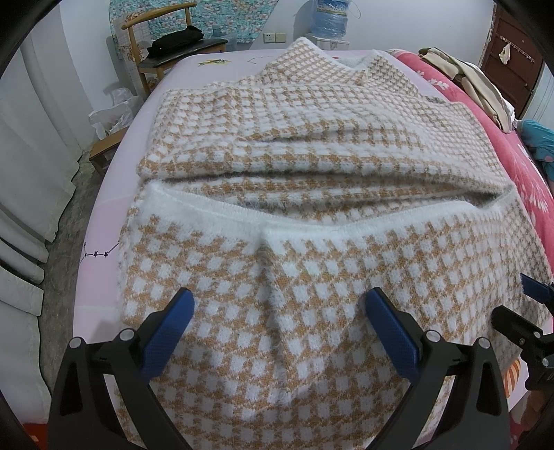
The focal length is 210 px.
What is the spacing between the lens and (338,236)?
0.367ft

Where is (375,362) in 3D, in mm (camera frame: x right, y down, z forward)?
(50, 66, 85)

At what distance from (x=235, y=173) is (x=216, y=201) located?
0.077ft

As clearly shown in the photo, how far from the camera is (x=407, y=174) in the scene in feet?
0.38

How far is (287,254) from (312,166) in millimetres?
54

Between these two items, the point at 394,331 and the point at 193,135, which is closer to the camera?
the point at 394,331

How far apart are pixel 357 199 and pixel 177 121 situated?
0.488 feet

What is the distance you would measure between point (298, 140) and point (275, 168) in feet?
0.11

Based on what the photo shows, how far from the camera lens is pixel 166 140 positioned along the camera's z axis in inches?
5.20

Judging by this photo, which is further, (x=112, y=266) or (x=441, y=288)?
(x=112, y=266)

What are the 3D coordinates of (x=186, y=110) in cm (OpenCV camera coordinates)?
(-7.8, -10.5, 14.9)

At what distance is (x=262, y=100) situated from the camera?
16.3 cm

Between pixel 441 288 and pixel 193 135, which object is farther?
pixel 193 135

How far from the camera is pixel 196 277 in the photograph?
10.6 cm

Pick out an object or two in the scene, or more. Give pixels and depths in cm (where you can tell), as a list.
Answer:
- white hem (310, 228)
- large fuzzy sweater (312, 166): 12.0 cm
- red floral blanket (519, 152)
- plastic bag (114, 111): 78.0 cm
- pink bed sheet (104, 222): 13.7 cm
- wooden chair (211, 46)

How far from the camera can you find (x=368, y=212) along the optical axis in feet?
0.43

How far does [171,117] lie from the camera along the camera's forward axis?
144 millimetres

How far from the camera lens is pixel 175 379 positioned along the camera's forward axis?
0.08 meters
